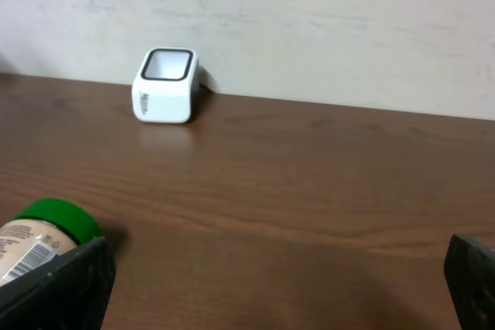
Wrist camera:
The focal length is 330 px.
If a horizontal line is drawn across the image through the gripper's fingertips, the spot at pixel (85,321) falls below it.
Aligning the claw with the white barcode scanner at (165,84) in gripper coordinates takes 17 cm to the left and 4 cm down.
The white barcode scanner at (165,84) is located 44 cm from the end effector's fingertips.
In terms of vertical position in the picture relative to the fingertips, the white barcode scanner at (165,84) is further up.
